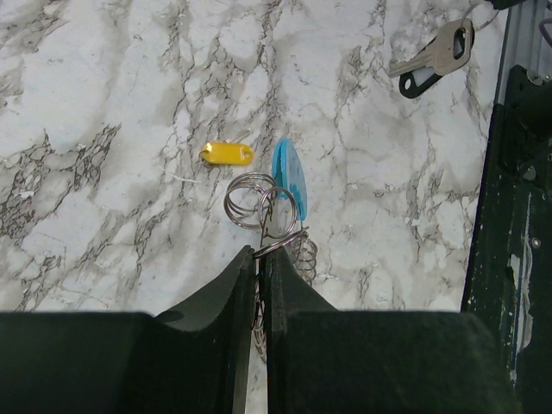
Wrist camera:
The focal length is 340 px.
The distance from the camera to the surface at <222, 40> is 14.3 inches.
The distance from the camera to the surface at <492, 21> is 21.2 inches.
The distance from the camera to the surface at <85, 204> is 10.6 inches.
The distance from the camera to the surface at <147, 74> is 12.7 inches.
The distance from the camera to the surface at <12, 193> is 10.1 inches.
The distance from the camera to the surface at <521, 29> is 21.6 inches.
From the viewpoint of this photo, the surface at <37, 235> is 9.9 inches away.
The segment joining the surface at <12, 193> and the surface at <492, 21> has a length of 26.9 inches.
